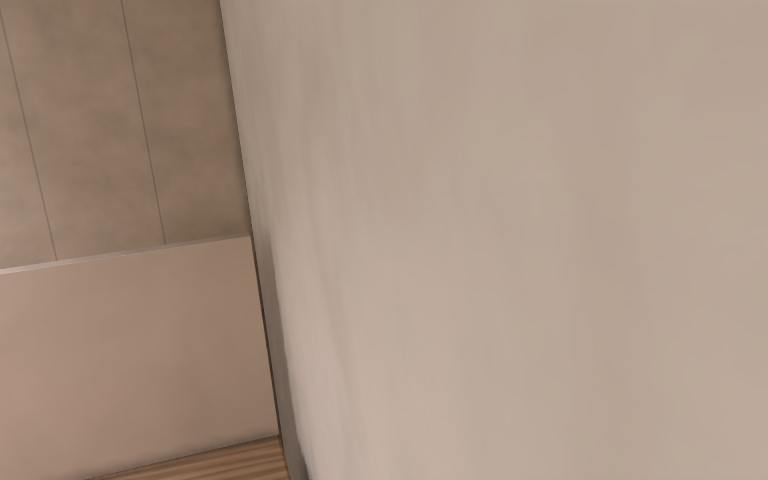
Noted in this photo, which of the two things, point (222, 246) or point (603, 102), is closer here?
point (603, 102)

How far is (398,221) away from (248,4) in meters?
0.976

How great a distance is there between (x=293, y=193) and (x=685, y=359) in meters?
0.950

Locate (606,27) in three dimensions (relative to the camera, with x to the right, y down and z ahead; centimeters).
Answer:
(8.3, -7.9, 24.0)

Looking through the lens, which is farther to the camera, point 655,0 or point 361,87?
point 361,87

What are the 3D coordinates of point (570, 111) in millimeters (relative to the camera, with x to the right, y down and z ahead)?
(79, -54, 271)

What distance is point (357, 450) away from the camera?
2.984ft

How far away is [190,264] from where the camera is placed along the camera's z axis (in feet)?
5.359

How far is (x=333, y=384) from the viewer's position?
1030mm

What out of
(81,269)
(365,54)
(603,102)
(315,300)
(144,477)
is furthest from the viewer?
(144,477)

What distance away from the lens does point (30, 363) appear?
62.04 inches

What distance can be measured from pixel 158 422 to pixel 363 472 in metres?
1.004

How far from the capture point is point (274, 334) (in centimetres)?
208.3

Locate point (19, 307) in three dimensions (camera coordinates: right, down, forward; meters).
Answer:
(-0.871, 0.161, 1.539)

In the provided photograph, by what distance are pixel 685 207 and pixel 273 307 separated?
70.94 inches

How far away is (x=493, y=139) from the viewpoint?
0.345 meters

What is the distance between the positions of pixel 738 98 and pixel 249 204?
7.063 feet

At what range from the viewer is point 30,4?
196.1cm

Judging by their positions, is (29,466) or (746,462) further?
(29,466)

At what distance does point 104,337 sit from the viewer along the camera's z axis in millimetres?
1613

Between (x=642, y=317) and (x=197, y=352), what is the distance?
1.582 meters

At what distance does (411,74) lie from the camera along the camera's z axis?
1.485 ft

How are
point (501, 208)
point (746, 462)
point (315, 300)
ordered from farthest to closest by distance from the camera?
1. point (315, 300)
2. point (501, 208)
3. point (746, 462)
